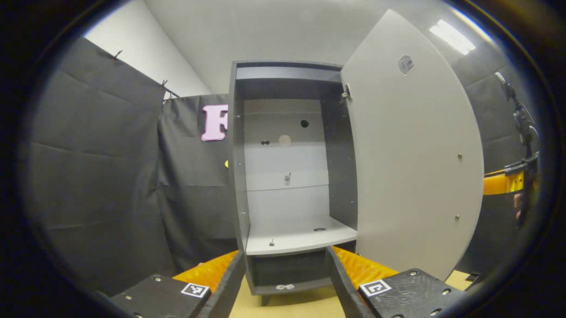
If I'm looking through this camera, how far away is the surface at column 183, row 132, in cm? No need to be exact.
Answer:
~106 cm
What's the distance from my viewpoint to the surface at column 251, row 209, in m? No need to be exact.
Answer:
~0.65 m
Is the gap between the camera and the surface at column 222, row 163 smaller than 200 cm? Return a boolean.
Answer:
true
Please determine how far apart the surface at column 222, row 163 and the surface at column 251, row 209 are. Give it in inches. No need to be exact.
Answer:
~20 in
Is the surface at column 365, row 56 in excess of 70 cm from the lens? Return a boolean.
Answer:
false
